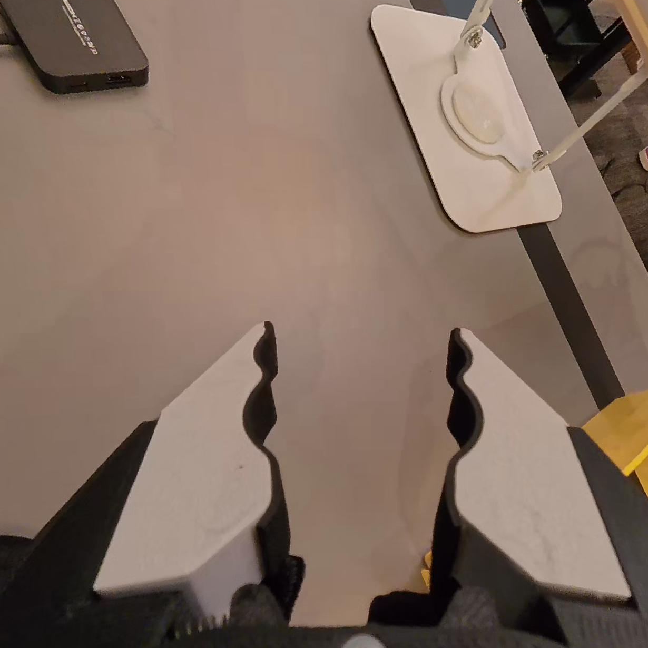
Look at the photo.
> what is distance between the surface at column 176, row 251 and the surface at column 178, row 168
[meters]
~0.06 meters
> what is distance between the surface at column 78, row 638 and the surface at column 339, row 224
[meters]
~0.30 meters
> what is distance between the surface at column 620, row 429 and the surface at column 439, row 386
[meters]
~0.14 meters
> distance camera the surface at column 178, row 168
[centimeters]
~29 centimeters
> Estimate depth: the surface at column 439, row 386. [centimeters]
~31 centimeters
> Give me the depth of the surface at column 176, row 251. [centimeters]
~27 centimeters
